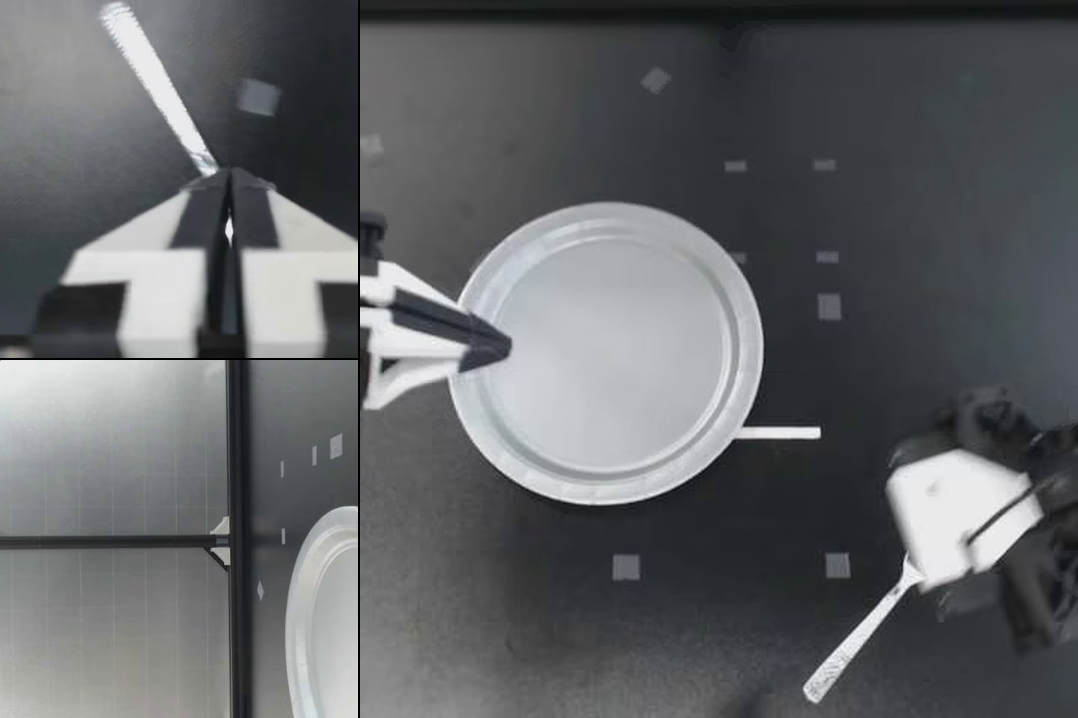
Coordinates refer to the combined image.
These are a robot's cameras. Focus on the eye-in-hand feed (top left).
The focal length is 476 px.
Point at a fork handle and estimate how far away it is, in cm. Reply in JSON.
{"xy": [156, 74], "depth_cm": 28.6}
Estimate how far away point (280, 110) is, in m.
0.286
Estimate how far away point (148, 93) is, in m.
0.287
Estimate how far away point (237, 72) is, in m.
0.284
